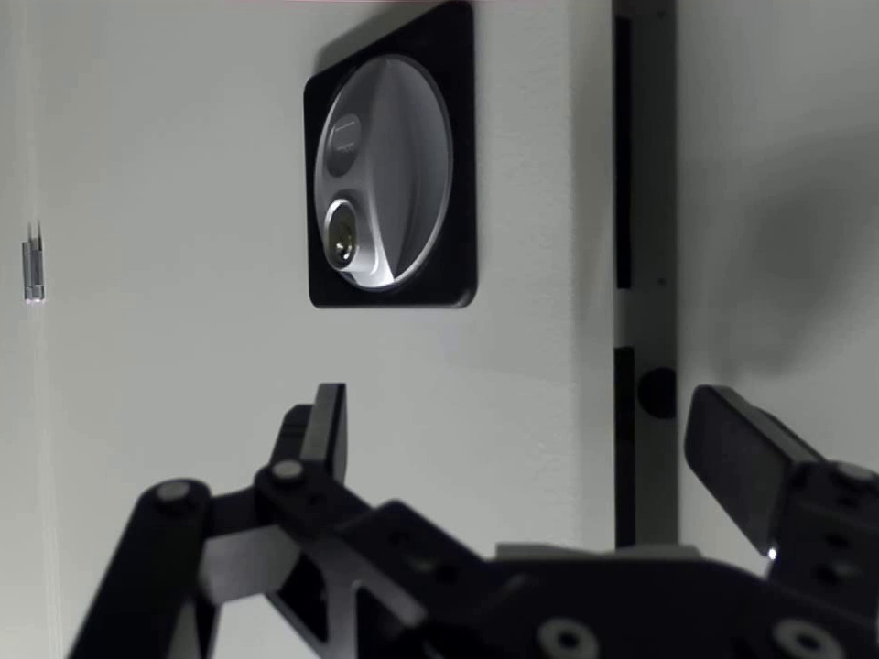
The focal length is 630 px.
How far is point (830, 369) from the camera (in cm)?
15.5
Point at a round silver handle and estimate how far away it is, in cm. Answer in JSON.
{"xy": [409, 156], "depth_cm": 20.0}
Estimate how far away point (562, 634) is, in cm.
7.5
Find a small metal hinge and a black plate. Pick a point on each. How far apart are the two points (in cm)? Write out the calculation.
Small metal hinge: at (32, 264), depth: about 65.7 cm
Black plate: at (461, 165), depth: about 19.1 cm
Gap in the image plane: about 39.7 cm
Depth gap = 65.7 - 19.1 = 46.6 cm
Total distance = sqrt(gap in the image plane^2 + depth gap^2) = sqrt(39.7^2 + 46.6^2) = 61.2 cm
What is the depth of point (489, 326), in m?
0.196
